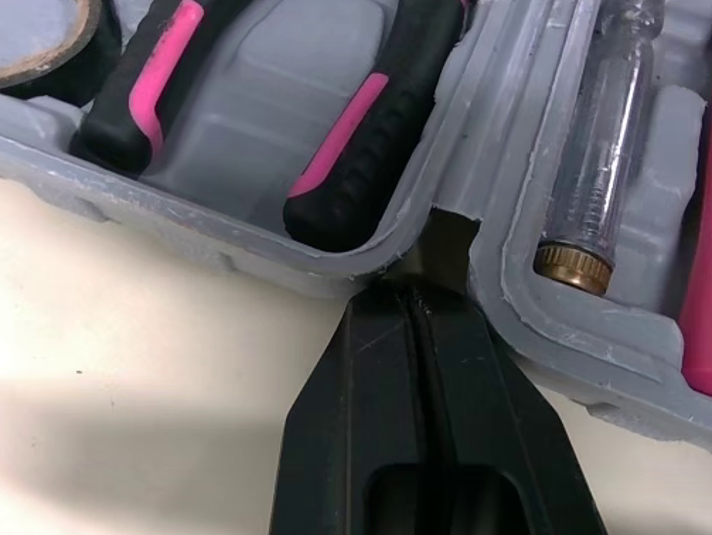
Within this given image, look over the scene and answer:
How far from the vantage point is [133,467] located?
9.3 centimetres

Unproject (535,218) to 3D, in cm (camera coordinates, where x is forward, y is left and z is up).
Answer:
(8.8, -2.8, 0.8)

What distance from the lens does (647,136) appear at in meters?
0.106

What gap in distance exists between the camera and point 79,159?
0.093 m

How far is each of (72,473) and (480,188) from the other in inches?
3.23

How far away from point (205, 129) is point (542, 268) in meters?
0.065

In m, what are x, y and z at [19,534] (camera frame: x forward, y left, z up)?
(0.088, 0.054, -0.042)

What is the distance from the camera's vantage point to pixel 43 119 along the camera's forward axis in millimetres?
93

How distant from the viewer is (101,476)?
0.301ft

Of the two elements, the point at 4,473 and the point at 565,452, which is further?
the point at 4,473

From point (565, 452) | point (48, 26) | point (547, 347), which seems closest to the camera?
point (565, 452)

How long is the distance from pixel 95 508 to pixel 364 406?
57mm

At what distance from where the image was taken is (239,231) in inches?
3.47

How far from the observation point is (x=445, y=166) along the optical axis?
0.304 ft

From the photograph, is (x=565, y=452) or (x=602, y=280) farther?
(x=602, y=280)

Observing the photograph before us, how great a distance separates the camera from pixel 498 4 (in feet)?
0.351

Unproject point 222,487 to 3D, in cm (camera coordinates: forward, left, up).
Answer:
(9.1, 2.2, -3.6)

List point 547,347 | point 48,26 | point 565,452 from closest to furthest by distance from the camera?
point 565,452 → point 547,347 → point 48,26

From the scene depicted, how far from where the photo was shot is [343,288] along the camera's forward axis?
88mm

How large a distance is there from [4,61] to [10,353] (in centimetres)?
5.4

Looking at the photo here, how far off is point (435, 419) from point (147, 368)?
0.057 meters

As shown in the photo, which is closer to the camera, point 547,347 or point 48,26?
point 547,347

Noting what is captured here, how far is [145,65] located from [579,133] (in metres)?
0.079
